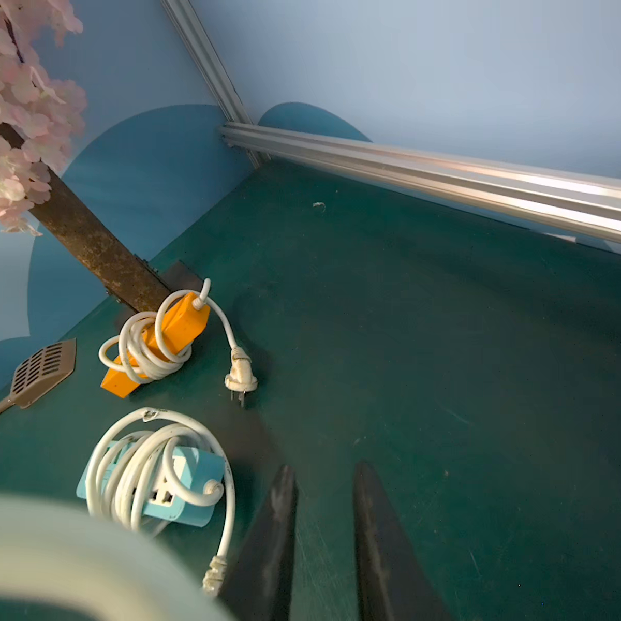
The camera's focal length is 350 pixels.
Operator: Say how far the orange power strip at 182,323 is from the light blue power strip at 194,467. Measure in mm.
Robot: 173
